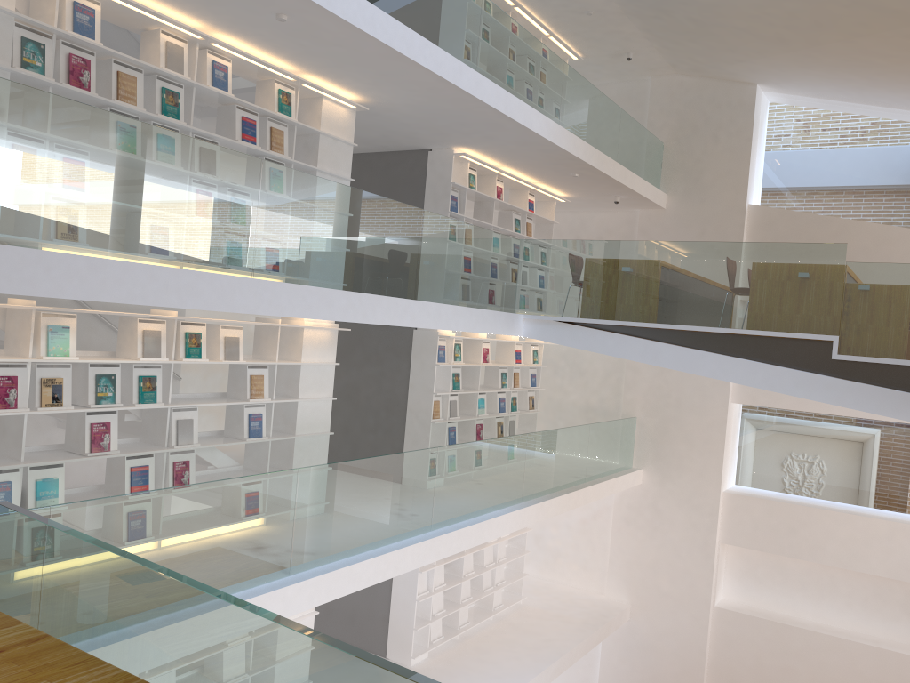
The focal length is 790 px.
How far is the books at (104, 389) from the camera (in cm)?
541.7
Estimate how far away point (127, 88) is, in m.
5.354
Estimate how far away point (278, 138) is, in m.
6.573
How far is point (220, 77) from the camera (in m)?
6.014
